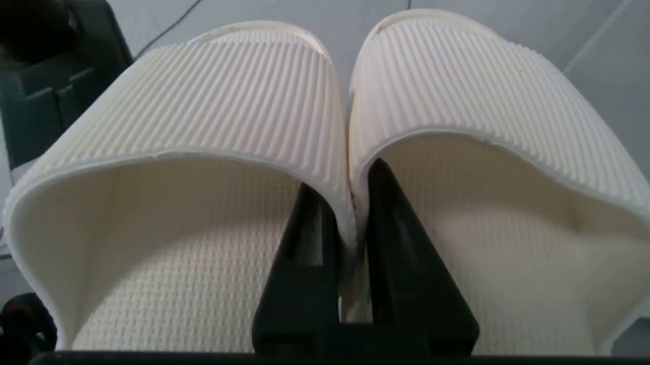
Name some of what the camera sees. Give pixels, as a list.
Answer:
- white slippers (254, 132)

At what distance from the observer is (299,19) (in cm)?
75.2
